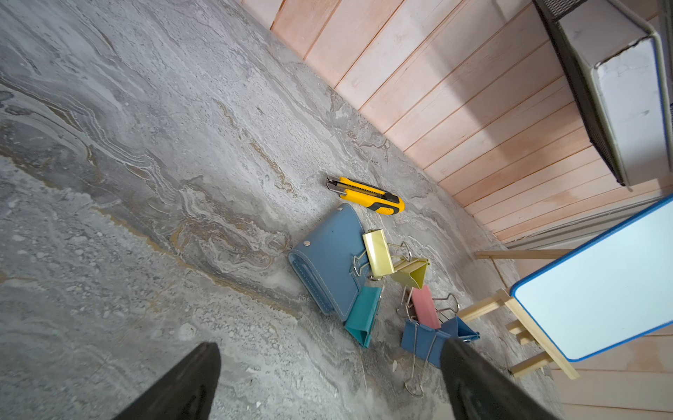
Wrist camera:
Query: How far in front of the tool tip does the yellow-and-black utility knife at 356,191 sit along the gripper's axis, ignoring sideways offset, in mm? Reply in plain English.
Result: 224 mm ahead.
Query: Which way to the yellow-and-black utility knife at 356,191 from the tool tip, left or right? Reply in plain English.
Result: From what I can see, right.
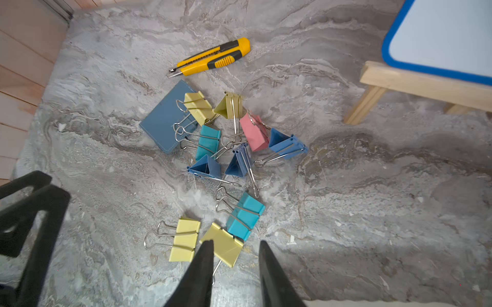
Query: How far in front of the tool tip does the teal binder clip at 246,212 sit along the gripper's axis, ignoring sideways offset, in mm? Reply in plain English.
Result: 108 mm ahead.
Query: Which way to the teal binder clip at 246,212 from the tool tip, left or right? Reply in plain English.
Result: From what I can see, right.
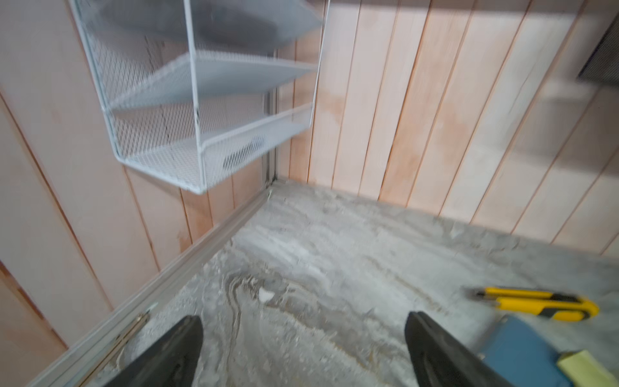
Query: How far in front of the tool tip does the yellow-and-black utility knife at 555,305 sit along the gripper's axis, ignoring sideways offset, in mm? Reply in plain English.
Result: 124 mm ahead.
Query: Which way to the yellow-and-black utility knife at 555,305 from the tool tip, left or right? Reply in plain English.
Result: From what I can see, right.
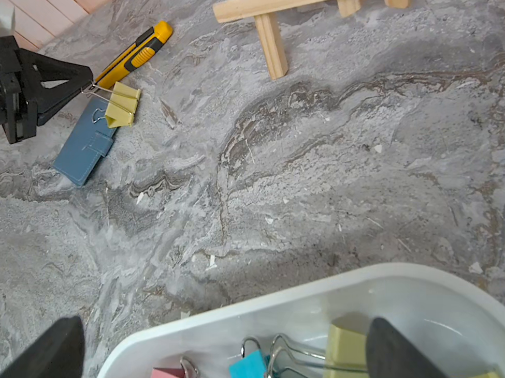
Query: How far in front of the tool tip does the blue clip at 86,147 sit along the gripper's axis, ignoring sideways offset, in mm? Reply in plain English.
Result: 334 mm ahead.
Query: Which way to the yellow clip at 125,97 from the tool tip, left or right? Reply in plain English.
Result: From what I can see, left.
